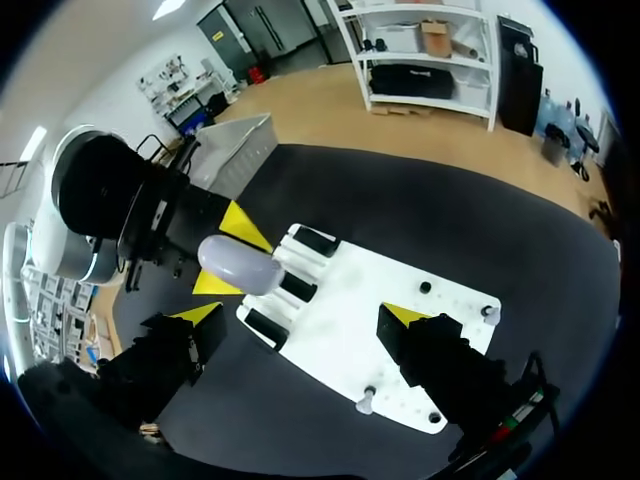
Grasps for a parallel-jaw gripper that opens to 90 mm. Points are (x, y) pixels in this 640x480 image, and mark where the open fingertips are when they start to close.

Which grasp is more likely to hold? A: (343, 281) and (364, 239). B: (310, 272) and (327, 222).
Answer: B

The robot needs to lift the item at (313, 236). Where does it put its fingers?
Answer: [[310, 260], [327, 232]]

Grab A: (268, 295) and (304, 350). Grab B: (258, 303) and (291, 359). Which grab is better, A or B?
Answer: B

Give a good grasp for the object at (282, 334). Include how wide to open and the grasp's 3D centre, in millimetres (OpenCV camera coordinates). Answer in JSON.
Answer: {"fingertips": [[264, 344], [282, 315]], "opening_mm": 43, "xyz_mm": [-41, 116, 232]}

